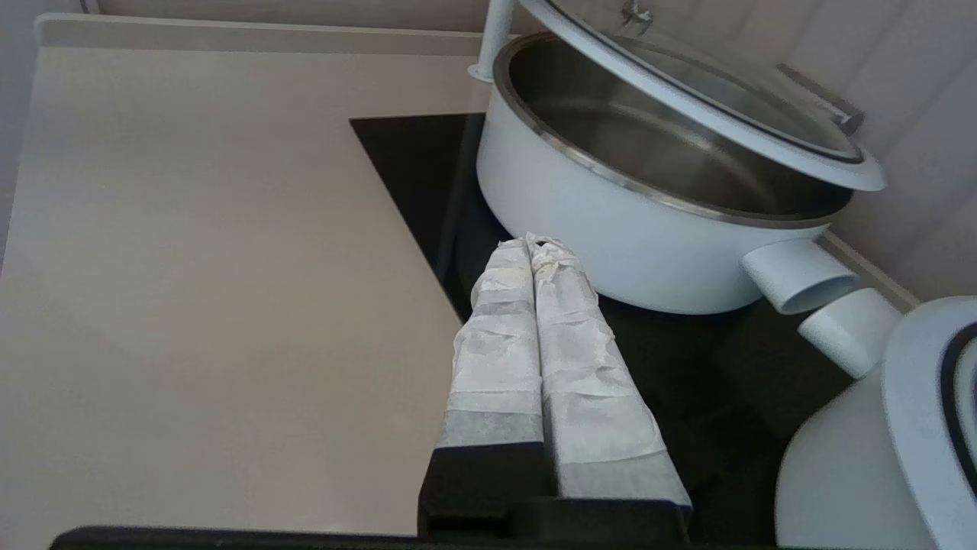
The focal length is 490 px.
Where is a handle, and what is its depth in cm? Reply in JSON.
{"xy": [802, 279], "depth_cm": 32.8}
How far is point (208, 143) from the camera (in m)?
0.445
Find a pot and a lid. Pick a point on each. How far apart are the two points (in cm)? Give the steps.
Pot: pixel (690, 218), depth ≈ 33.3 cm
Lid: pixel (751, 88), depth ≈ 47.5 cm
Difference in the image plane ≈ 18.6 cm
Depth difference = 47.5 − 33.3 = 14.2 cm
Total distance = √(difference in the image plane² + depth difference²) = √(18.6² + 14.2²) = 23.4 cm
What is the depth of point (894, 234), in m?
0.492
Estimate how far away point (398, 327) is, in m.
0.344
